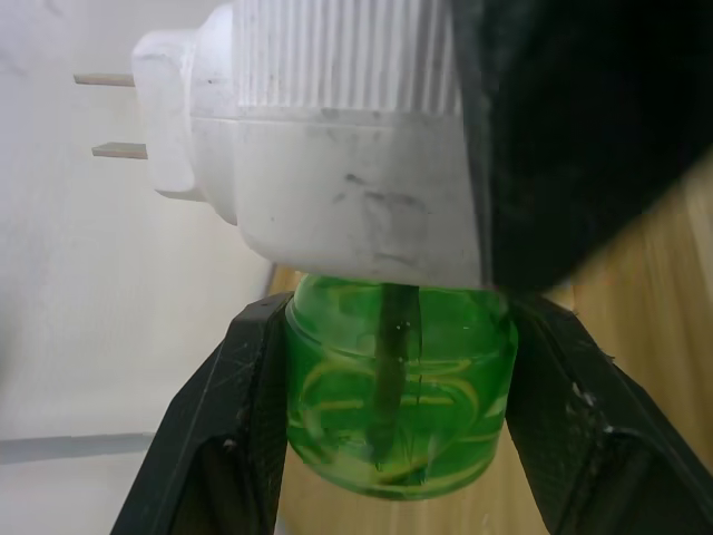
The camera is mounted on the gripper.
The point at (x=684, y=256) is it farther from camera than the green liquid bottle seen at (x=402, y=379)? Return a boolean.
True

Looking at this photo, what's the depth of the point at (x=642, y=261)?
20.5 cm

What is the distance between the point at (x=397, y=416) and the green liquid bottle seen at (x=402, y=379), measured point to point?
0.7 cm

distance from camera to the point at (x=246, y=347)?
7.1 cm

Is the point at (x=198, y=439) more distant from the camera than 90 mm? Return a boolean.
False

